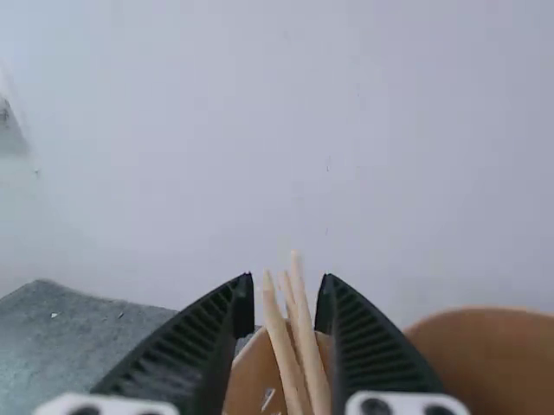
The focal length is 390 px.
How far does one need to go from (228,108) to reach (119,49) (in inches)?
4.67

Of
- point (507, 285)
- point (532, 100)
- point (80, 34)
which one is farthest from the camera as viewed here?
point (80, 34)

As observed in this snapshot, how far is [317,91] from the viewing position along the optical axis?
12.07 inches

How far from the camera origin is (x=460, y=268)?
32.0cm

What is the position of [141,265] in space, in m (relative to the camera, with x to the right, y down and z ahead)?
(-0.179, 0.072, 0.486)

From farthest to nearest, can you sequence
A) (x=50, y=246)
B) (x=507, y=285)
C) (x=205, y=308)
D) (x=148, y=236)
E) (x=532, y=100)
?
1. (x=50, y=246)
2. (x=148, y=236)
3. (x=507, y=285)
4. (x=532, y=100)
5. (x=205, y=308)

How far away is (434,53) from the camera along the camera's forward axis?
264 mm

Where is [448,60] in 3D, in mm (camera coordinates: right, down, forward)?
(109, -99, 263)

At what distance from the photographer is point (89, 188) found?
1.536ft

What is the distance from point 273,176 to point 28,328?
37.4 cm

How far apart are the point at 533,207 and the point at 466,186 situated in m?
0.047

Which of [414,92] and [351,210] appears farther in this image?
[351,210]

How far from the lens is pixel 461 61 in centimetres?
26.0

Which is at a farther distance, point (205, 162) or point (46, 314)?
point (46, 314)

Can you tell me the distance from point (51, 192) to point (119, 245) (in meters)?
0.116

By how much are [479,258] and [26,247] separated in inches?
23.86

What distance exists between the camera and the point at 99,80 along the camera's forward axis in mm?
388

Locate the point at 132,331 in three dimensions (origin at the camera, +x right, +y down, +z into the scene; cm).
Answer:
(-17.5, 14.2, 44.9)

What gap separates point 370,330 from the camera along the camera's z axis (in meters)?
0.097

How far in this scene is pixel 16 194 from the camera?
1.766ft

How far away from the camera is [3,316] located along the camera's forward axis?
0.514 meters

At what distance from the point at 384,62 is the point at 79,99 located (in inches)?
12.45
